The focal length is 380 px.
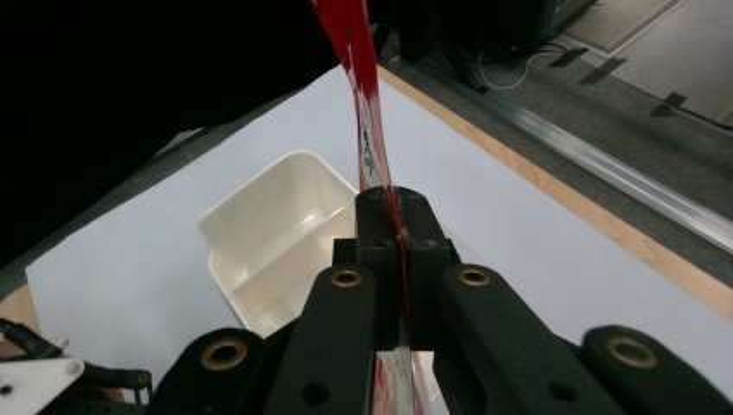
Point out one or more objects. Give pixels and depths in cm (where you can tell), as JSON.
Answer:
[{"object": "tray", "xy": [260, 225], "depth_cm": 37.7}, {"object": "packet", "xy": [367, 130]}]

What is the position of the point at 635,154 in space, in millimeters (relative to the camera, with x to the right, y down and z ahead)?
(856, -166, 1185)

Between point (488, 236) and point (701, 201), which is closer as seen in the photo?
point (488, 236)

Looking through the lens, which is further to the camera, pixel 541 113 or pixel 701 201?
pixel 541 113

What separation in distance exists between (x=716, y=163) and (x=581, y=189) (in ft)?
1.286

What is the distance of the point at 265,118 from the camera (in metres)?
0.526

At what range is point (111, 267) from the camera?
429 mm

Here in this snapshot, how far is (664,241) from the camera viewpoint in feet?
3.423

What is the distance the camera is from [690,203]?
41.99 inches

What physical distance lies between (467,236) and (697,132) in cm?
128.0

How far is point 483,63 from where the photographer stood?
1.519 metres

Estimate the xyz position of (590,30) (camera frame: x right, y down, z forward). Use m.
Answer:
(0.919, -0.724, 1.525)

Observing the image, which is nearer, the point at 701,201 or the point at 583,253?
the point at 583,253

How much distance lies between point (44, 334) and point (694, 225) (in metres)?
1.408

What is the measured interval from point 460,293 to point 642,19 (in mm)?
1974

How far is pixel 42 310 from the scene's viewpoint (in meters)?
0.412

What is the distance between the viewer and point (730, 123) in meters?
1.182

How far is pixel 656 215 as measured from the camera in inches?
42.77
